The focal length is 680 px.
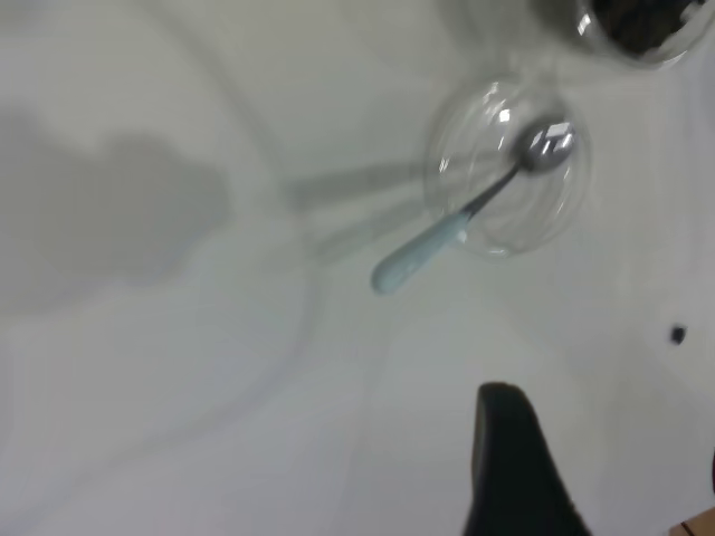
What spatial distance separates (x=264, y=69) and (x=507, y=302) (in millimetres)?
187

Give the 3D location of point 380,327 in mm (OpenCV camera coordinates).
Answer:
(8, 27, 353)

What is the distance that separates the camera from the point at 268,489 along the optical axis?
1.138ft

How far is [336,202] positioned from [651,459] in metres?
0.312

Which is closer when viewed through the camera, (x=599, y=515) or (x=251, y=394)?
(x=251, y=394)

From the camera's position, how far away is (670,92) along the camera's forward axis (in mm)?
404

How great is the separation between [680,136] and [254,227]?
27.1cm

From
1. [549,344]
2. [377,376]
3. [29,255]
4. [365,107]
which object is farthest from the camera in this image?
[549,344]

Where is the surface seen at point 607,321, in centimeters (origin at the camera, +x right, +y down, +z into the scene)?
(15.0, 2.8, 42.8)

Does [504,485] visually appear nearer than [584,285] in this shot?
Yes

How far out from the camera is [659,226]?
428 mm

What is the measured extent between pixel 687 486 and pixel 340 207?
362mm

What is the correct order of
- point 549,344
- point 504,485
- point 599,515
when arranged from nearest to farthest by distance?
point 504,485 → point 549,344 → point 599,515

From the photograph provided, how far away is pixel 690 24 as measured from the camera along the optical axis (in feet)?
0.979

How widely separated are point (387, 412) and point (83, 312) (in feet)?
0.539

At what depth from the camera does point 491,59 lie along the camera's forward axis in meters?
0.342

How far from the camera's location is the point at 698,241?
1.472ft

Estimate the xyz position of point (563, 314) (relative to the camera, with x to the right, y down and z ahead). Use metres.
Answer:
(0.118, 0.023, 0.410)

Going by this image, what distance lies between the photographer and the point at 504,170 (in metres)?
0.362

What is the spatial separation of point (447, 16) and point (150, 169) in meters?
0.156

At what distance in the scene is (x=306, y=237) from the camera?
0.322 metres

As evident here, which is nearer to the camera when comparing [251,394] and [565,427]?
[251,394]

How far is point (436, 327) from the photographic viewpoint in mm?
370
